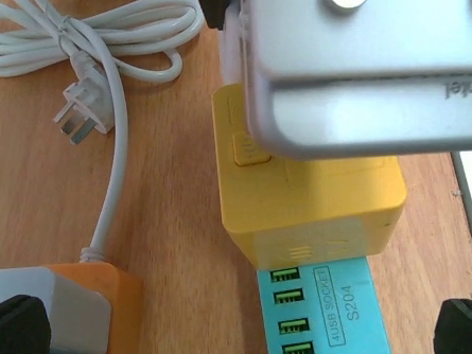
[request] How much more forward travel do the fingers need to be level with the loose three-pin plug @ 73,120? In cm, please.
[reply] 17.2 cm
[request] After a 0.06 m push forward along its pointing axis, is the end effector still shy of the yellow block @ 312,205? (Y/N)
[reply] N
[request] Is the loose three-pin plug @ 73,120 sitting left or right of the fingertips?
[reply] Left
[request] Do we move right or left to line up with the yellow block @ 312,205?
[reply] Right
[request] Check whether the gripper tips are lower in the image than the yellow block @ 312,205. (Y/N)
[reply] Y
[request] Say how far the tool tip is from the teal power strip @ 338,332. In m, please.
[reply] 0.088 m
